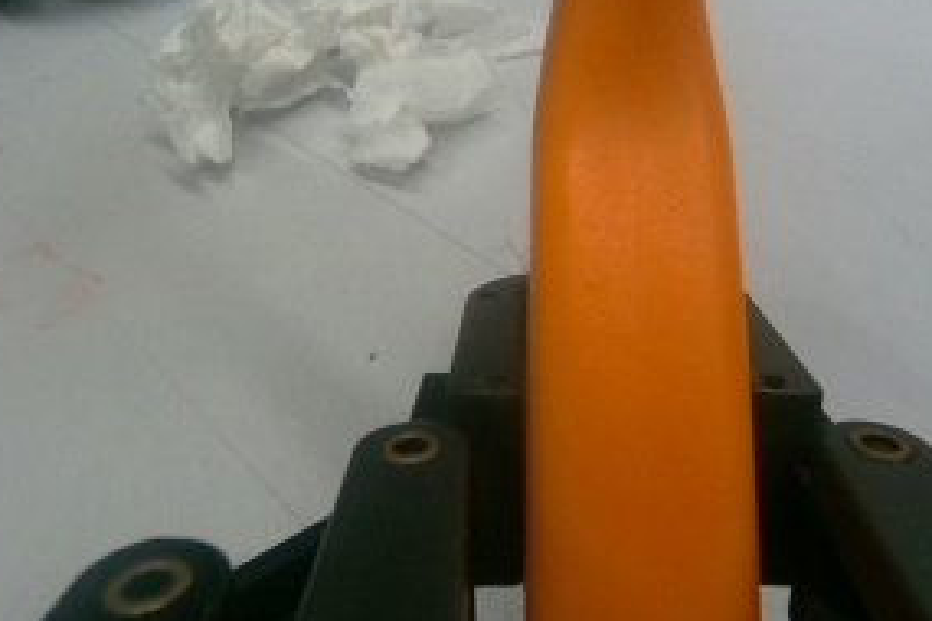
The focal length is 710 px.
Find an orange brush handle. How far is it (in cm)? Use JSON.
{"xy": [642, 616], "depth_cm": 6.4}
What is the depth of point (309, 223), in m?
0.25
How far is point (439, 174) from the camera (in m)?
0.26
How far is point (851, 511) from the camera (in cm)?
6.4
